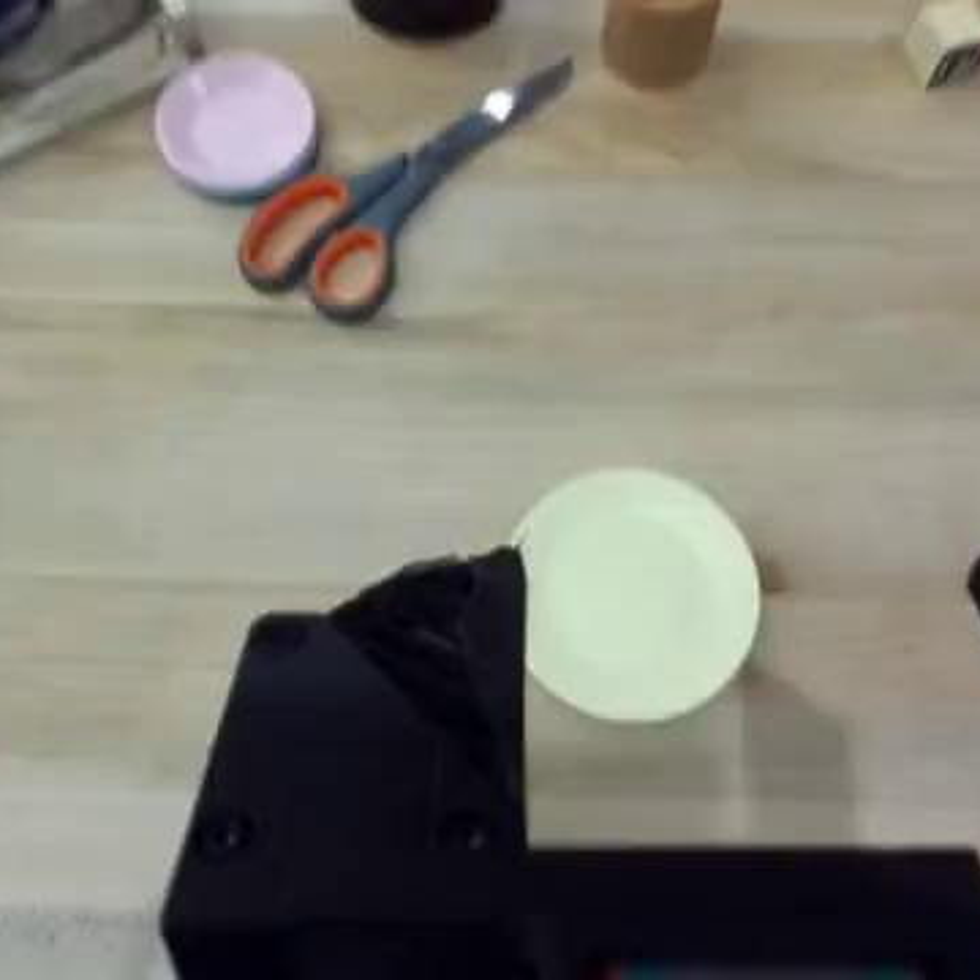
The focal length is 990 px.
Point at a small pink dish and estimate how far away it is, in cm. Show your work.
Position in the image: (235, 121)
Opposite edges: (156, 127), (317, 127)
Span in pixels = 317 - 156 = 161 px
True span: about 8.0 cm
Depth = focal length * true span / span in pixels = 990 * 8.0 / 161 = 49.2 cm
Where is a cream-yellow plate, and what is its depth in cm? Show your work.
Position in the image: (646, 600)
Opposite edges: (627, 468), (654, 720)
Span in pixels = sqrt((654 - 627)^2 + (720 - 468)^2) = 253 px
True span: about 11.5 cm
Depth = focal length * true span / span in pixels = 990 * 11.5 / 253 = 45.0 cm
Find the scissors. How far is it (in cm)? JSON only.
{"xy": [325, 230], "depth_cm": 49.0}
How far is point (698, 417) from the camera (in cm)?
47.6
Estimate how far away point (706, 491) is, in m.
0.46
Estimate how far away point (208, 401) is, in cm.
47.0
